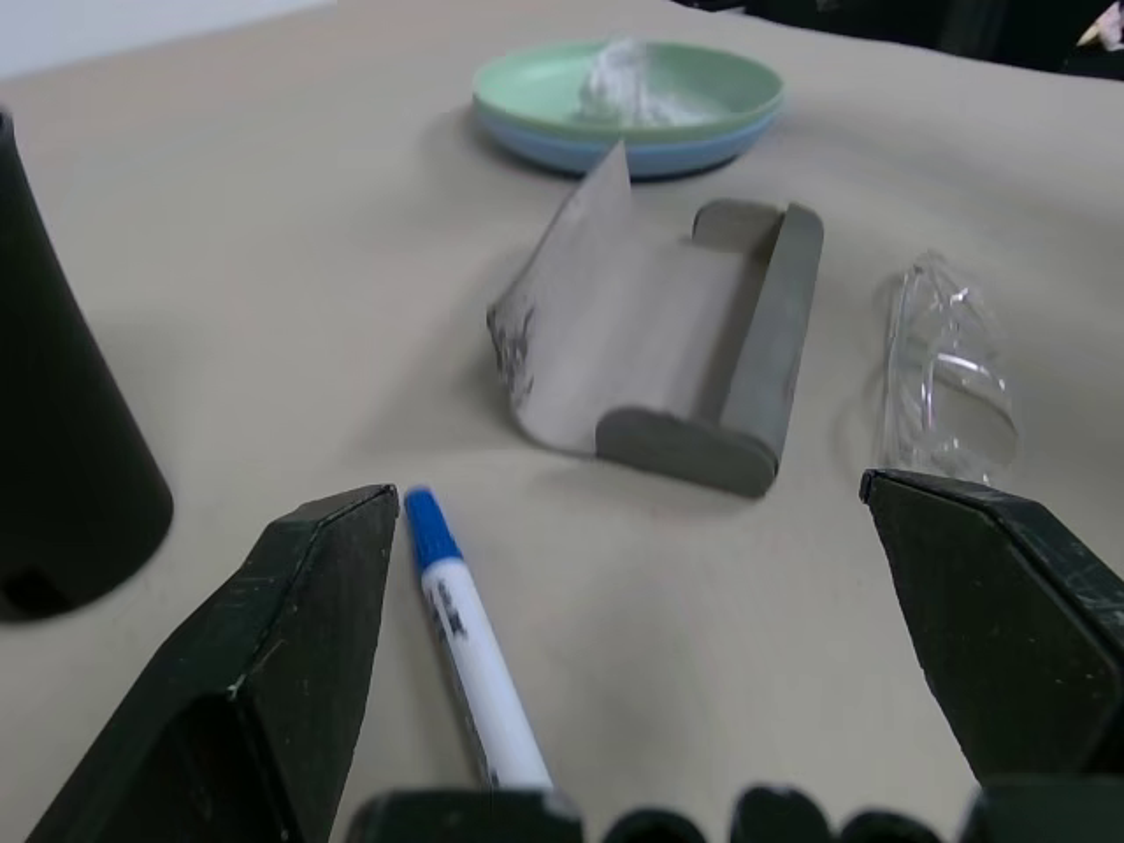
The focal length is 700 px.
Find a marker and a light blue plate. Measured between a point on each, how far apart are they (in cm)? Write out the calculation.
Marker: pixel (497, 724), depth ≈ 12.8 cm
Light blue plate: pixel (559, 153), depth ≈ 32.4 cm
Offset in the image plane ≈ 18.3 cm
Depth offset = 32.4 − 12.8 = 19.6 cm
Straight-line distance = √(offset in the image plane² + depth offset²) = √(18.3² + 19.6²) = 26.8 cm
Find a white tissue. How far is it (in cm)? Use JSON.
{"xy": [615, 95], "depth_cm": 39.9}
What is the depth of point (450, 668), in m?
0.15
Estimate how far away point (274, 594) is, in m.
0.07
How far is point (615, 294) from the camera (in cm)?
25.1
